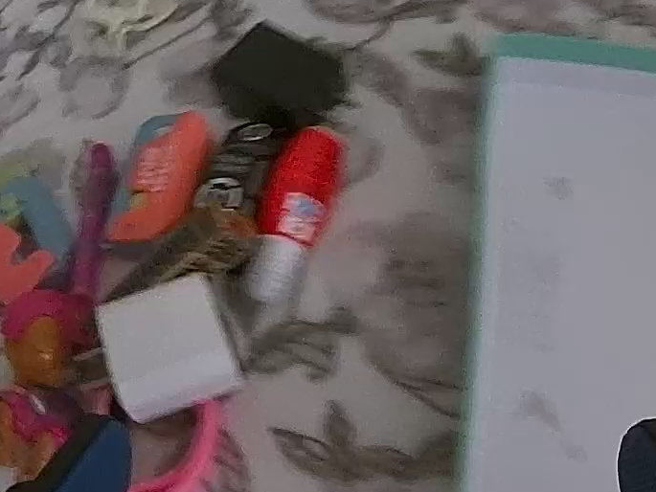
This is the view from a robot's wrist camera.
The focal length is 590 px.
If a tool must reach the red-capped tube from the side not facing the white charger cube at (165,343), is that left or right, from the camera's view? Answer in JSON.
Answer: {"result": "right"}
In standard image coordinates, where y grows downward, which of the white charger cube at (165,343) or the red-capped tube has the smaller y value? Answer in JSON.
Answer: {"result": "the red-capped tube"}
If a finger tracing straight across the picture must touch the red-capped tube before the white charger cube at (165,343), does it start from the left or right? Answer in JSON.
Answer: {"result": "right"}
